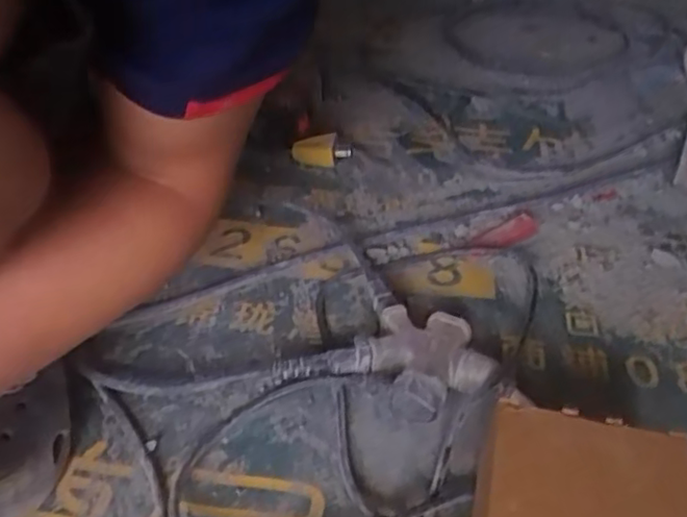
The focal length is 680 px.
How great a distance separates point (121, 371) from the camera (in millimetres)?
500

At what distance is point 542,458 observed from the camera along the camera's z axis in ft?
1.202

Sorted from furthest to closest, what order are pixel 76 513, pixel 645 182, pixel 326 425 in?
pixel 645 182
pixel 326 425
pixel 76 513

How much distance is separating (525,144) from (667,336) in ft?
0.917

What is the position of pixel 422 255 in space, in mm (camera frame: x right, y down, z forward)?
(70, -2, 601)

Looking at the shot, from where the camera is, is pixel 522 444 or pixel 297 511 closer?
pixel 522 444

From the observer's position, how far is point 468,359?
18.80 inches

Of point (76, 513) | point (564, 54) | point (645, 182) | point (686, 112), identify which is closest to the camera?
point (76, 513)

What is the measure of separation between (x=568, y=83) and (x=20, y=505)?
0.729 meters

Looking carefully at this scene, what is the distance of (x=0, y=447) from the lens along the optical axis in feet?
1.339

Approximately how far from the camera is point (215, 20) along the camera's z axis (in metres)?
0.270

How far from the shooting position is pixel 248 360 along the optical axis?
508 mm

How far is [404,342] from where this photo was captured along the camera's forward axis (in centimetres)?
49.0

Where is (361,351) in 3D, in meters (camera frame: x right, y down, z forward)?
(0.013, 0.066, 0.478)

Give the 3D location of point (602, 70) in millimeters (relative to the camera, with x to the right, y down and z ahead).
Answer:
(329, -239, 861)

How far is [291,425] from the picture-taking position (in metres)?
0.466

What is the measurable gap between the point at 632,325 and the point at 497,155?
0.247 m

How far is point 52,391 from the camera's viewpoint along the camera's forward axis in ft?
1.490

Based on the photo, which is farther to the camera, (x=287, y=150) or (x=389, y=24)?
(x=389, y=24)

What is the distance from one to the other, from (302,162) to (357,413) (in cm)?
31.0

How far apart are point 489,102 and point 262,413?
493 millimetres

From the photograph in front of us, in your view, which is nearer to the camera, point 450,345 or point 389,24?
point 450,345

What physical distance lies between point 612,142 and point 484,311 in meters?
0.290
